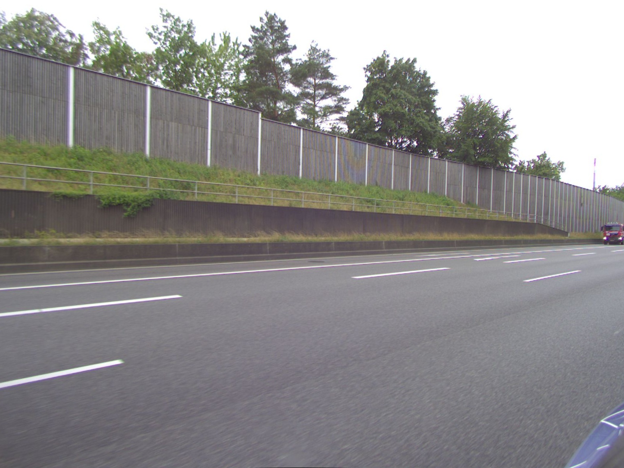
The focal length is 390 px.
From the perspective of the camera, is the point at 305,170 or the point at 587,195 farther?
the point at 587,195

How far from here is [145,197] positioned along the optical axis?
683 inches

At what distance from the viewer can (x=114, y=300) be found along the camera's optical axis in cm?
820

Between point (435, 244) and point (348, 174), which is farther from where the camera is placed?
point (348, 174)

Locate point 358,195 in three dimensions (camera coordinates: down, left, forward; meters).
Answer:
(-3.04, -3.73, 31.52)

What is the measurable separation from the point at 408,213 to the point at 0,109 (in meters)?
30.7

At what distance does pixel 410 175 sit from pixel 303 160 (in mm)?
14682

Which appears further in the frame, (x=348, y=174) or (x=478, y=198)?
(x=478, y=198)

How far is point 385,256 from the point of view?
23.8 m

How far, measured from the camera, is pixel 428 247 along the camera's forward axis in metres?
30.7

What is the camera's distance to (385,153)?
37.8m

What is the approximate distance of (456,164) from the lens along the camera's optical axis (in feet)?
147

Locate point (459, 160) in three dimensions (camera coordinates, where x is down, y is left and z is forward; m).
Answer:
(-8.28, -17.13, 45.38)

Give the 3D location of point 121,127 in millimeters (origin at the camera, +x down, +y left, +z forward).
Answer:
(-612, 1137, 2273)

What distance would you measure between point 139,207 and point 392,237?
1764 cm

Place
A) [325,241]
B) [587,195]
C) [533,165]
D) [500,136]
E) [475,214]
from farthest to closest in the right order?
1. [587,195]
2. [533,165]
3. [500,136]
4. [475,214]
5. [325,241]

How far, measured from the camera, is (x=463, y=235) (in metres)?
35.5

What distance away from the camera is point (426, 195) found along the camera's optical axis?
126 ft

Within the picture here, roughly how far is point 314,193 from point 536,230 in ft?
117

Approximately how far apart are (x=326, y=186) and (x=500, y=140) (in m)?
28.2

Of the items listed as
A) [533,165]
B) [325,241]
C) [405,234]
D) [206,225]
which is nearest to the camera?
[206,225]

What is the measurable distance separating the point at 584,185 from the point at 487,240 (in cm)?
4277

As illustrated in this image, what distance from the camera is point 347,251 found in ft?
80.7
